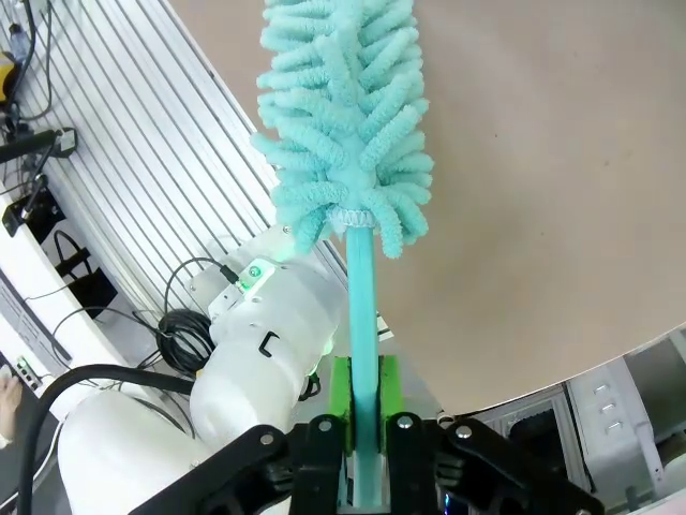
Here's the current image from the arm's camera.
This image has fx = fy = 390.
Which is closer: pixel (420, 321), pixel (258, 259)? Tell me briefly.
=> That would be pixel (420, 321).
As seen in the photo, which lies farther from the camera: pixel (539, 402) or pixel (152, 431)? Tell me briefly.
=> Pixel (539, 402) is farther.
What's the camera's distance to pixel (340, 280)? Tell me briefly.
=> Its depth is about 21.6 in.
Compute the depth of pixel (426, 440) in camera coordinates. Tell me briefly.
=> 3.7 in from the camera.
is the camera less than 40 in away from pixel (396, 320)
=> Yes.
